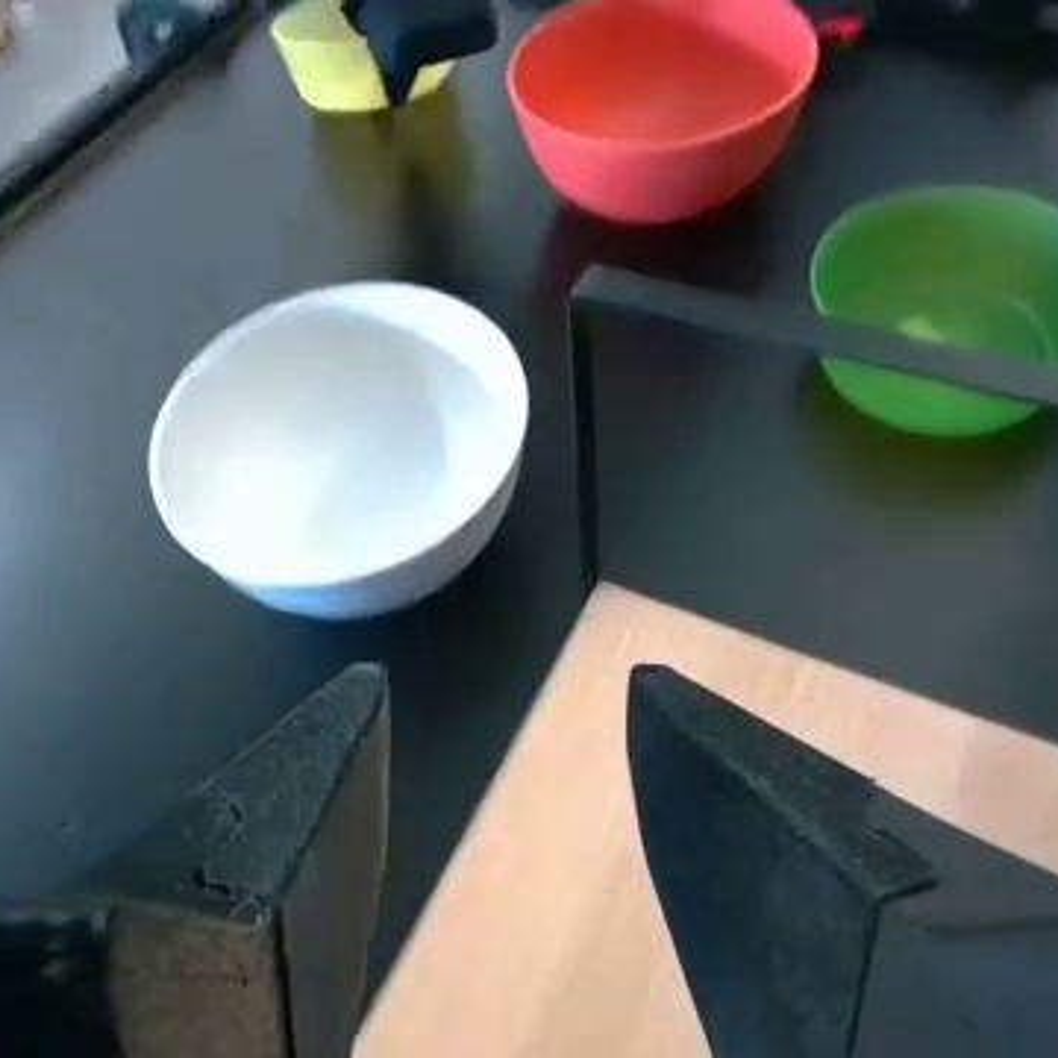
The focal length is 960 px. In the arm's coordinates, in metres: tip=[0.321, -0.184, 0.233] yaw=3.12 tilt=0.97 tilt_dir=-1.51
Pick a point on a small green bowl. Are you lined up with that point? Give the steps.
Small green bowl: pixel (974, 268)
Where the gripper would land if it went straight down: (540, 1002)
Gap right in the picture ≈ 0.219 m
Gap up in the picture ≈ 0.305 m
Picture right, in the arm's axes = (cos(yaw), sin(yaw)) = (cos(3.12), sin(3.12)) = (-1.000, 0.022)
Picture up, in the arm's axes = (-sin(yaw), cos(yaw)) = (-0.022, -1.000)
Move = gap right × picture right + gap up × picture up = 0.219 × (-1.000, 0.022) + 0.305 × (-0.022, -1.000) = (-0.226, -0.300) m
New position = tip + move = (0.321, -0.184) + (-0.226, -0.300) = (0.095, -0.484) m
Length of the move = √((-0.226)² + (-0.300)²) = 0.376 m
Lined up (within 0.02 m)? 0.376 ≥ 0.02, so no
